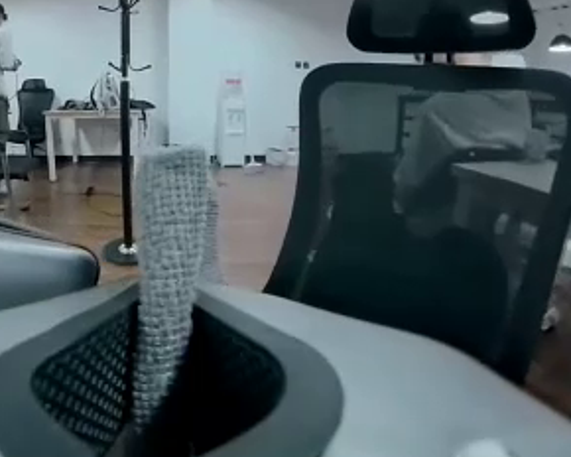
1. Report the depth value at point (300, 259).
Close to 0.56 m.
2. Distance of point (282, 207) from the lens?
The camera is 2.57 m from point (282, 207).
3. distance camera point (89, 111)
The camera is 2.20 m from point (89, 111).
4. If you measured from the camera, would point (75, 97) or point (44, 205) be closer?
It's point (44, 205).
